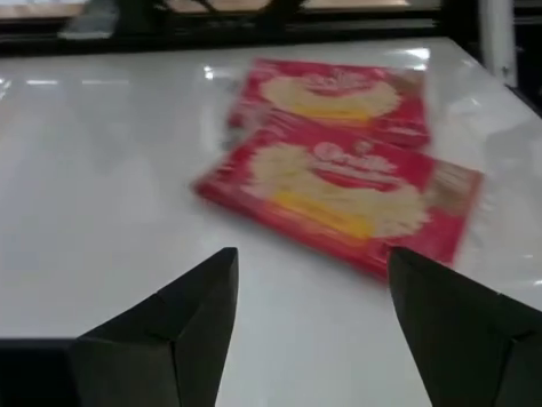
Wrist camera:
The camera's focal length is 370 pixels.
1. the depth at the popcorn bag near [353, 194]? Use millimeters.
229
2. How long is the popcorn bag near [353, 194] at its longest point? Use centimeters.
15.3
